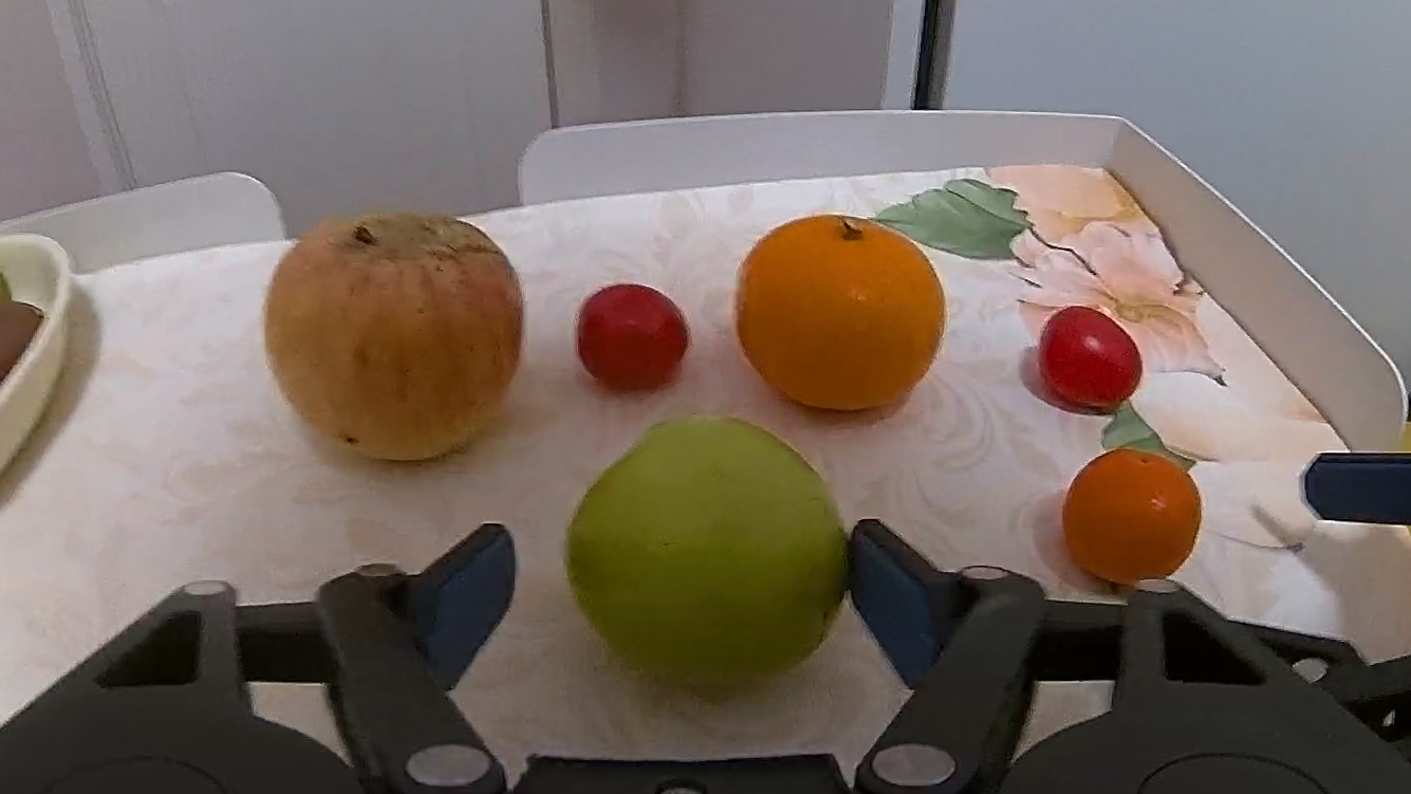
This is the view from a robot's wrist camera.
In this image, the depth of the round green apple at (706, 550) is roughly 0.128 meters.
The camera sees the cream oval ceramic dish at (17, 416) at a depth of 0.193 meters.
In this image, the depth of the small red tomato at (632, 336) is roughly 0.224 meters.
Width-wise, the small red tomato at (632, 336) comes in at 0.033 meters.
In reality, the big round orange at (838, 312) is 0.059 meters wide.
